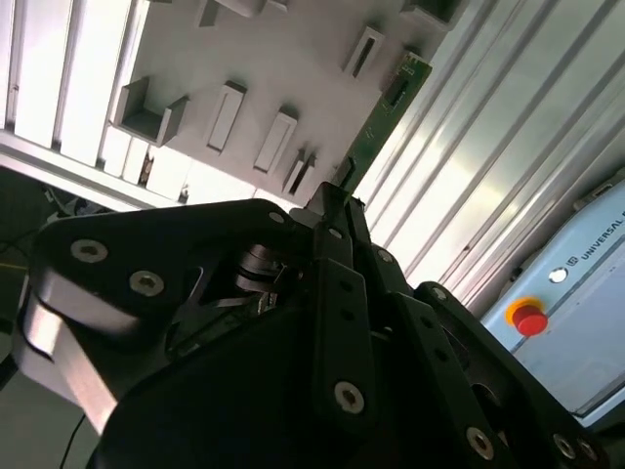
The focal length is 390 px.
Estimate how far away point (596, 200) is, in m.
0.330
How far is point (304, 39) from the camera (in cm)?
29.3
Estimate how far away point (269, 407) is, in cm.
6.4
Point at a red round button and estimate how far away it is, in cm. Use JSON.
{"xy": [530, 321], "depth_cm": 36.3}
